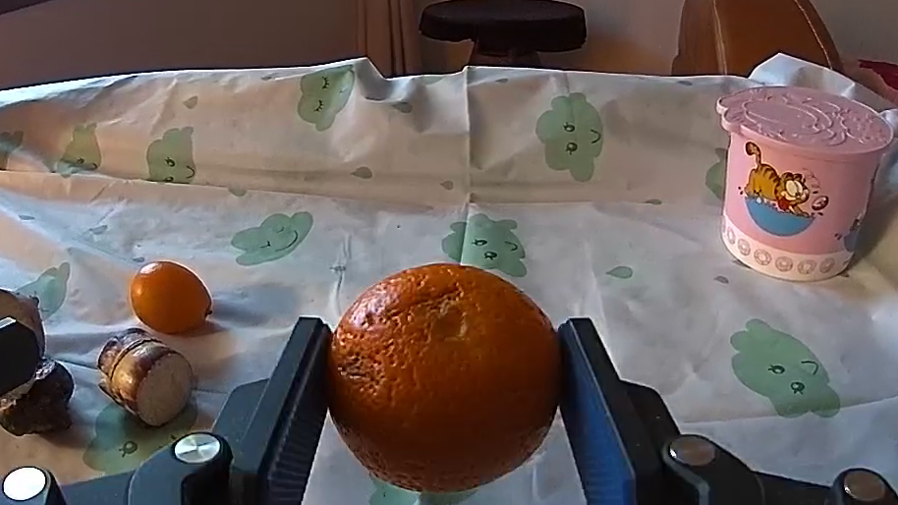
If this were one lens of a stereo pair, which would show the larger disparity between left and right images: the orange at [445, 365] or the pink cartoon cup?
The orange.

After the wrist spins the camera 360 degrees about its viewing axis, where does the pink cartoon cup appear, left or right?
Right.

If you ran np.flipud on the photo, which side would the pink cartoon cup appear on, right or left?
Right.

